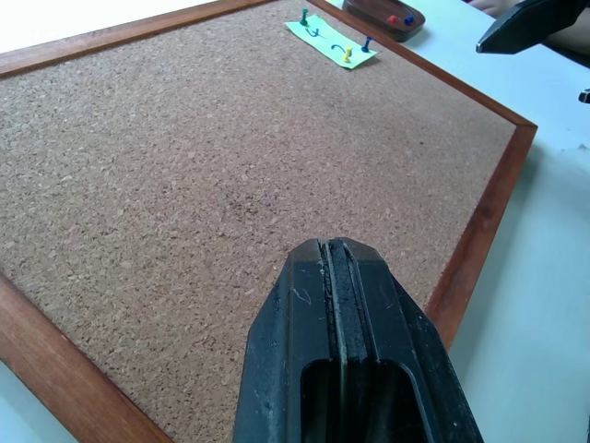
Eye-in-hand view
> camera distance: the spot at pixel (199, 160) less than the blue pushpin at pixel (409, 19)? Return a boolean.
true
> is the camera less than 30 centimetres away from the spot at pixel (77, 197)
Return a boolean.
true
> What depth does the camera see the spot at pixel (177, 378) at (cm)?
13.5 centimetres
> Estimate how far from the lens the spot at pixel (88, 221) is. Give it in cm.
16.4 centimetres
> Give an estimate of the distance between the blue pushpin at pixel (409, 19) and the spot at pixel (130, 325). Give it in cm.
38.4 centimetres
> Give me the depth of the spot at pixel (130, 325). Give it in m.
0.142 metres
